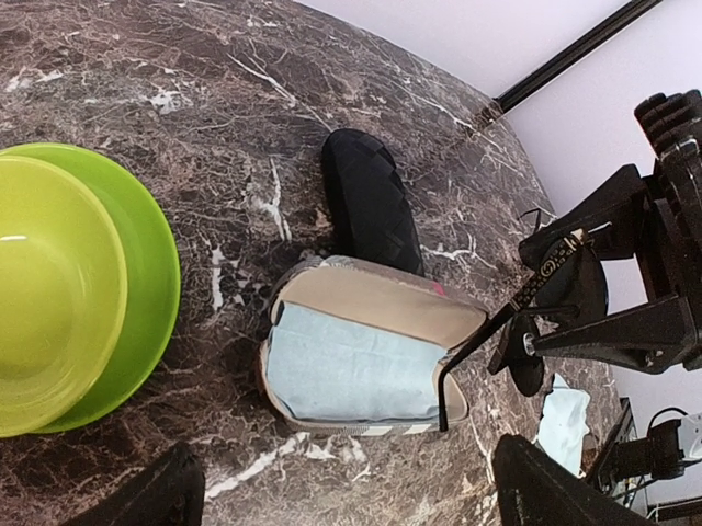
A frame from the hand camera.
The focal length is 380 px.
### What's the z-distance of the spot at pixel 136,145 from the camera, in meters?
approx. 0.213 meters

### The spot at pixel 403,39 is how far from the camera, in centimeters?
approx. 56.1 centimeters

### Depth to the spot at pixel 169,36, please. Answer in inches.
approx. 10.5 inches

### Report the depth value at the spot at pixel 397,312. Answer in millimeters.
approx. 232 millimeters

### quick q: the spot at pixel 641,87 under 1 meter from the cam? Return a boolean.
true

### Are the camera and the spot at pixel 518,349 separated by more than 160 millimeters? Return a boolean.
true

